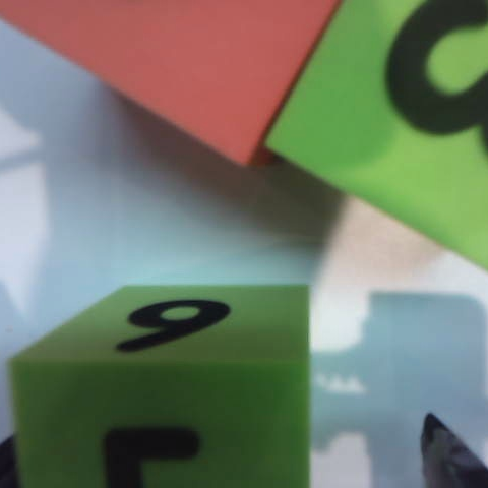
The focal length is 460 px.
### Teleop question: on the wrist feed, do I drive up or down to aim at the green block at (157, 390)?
Up.

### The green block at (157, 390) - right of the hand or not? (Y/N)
N.

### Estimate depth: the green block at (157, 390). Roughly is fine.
8 cm.

